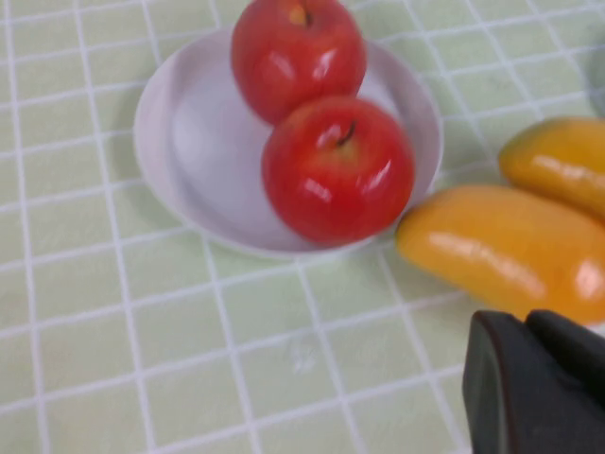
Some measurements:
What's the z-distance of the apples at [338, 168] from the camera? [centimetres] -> 27.3 cm
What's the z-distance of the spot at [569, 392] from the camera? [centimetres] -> 8.1 cm
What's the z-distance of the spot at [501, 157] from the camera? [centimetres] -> 34.0 cm
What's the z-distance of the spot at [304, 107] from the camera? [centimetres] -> 28.5 cm
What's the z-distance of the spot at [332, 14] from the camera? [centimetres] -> 31.5 cm
